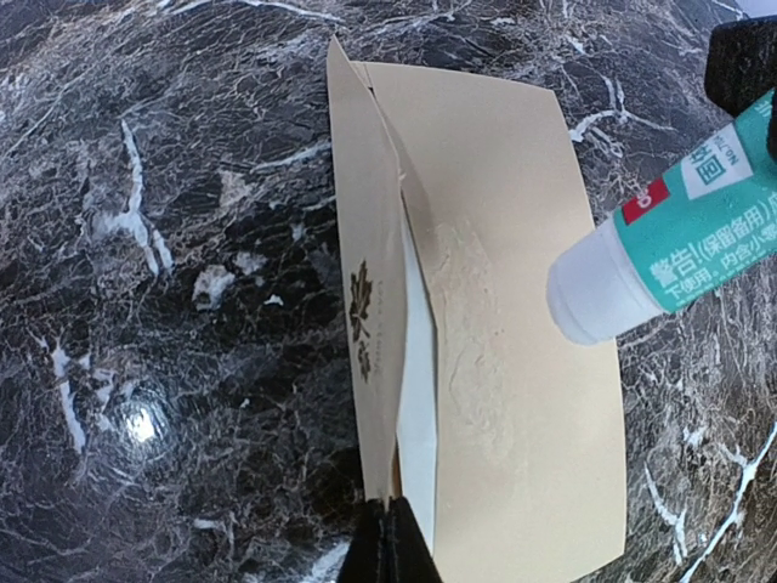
Operator: If a person described the glue stick @ (x=662, y=237) as being to the left of the white letter @ (x=419, y=364) here, did they make an error?
Robot: yes
Operator: When rendering a z-buffer whose values increase with distance from the camera, which has the smaller value, the glue stick @ (x=662, y=237) or the white letter @ (x=419, y=364)?
Robot: the glue stick
Operator: If the glue stick @ (x=662, y=237) should be pushed away from the white letter @ (x=419, y=364), do the fingers go on its left or right side in the camera image?
Robot: left
Operator: If the photo were rotated 90 degrees clockwise, which would be further right: the white letter @ (x=419, y=364) or the glue stick @ (x=662, y=237)?
Robot: the glue stick
